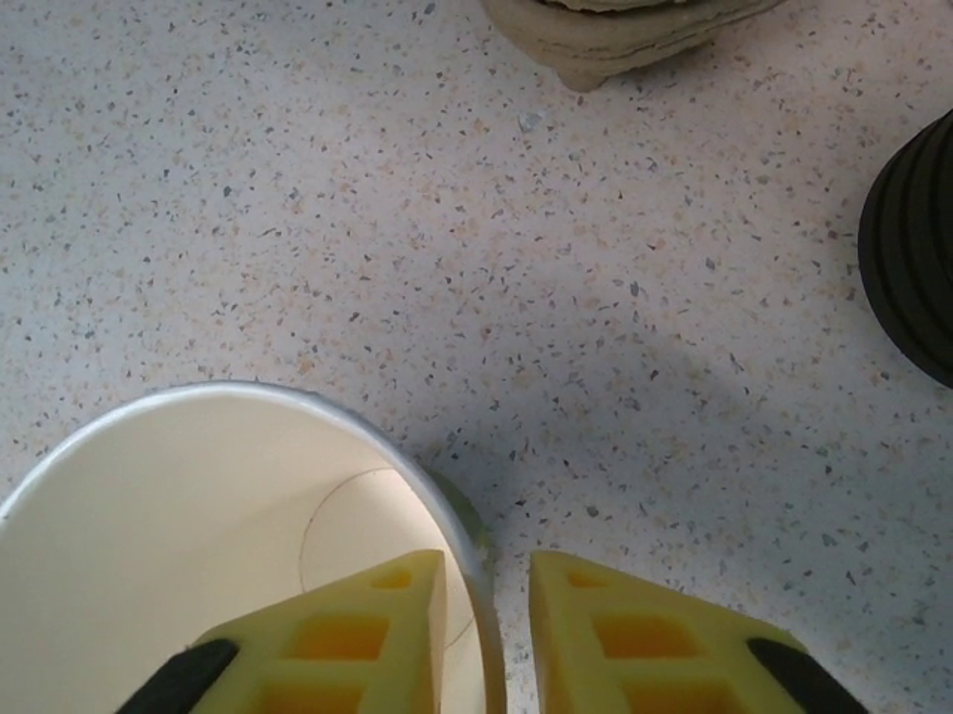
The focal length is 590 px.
Input: Which way across the photo must the black lids seen at (916, 253) be dragged so that it reaches the cup seen at (195, 565)? Answer right or left.
Output: left
Input: The cup seen at (195, 565) won't move. To reach it, does the black lids seen at (916, 253) go up or down in the image?
Output: down
Input: Is a 4cm forward movement of the gripper going to overshoot the black lids seen at (916, 253) with the fingertips? True or false?
Output: False.
